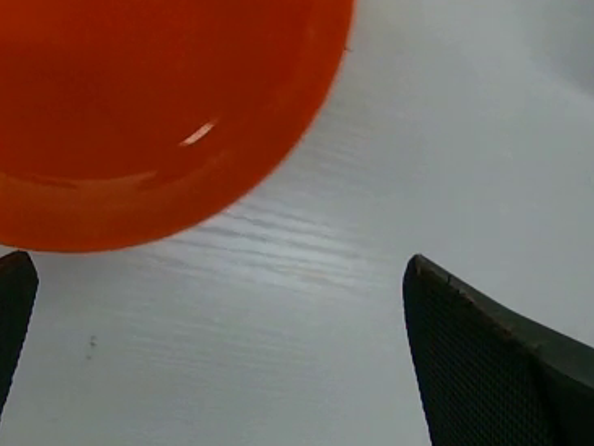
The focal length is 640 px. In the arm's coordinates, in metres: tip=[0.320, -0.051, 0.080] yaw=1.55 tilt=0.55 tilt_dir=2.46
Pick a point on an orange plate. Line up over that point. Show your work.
Orange plate: at (62, 15)
Going straight down, the gripper lands at: (150, 157)
Error right in the image ≈ -0.023 m
Error up in the image ≈ 0.047 m
Image right, in the arm's axes = (cos(yaw), sin(yaw)) = (cos(1.55), sin(1.55)) = (0.021, 1.000)
Image up, in the arm's axes = (-sin(yaw), cos(yaw)) = (-1.000, 0.021)
Move = error right × image right + error up × image up = -0.023 × (0.021, 1.000) + 0.047 × (-1.000, 0.021) = (-0.047, -0.022) m
Target = tip + move = (0.320, -0.051) + (-0.047, -0.022) = (0.273, -0.073) m
Length of the move = √((-0.047)² + (-0.022)²) = 0.052 m
Lined up already (within 0.02 m)? 0.052 ≥ 0.02, so no
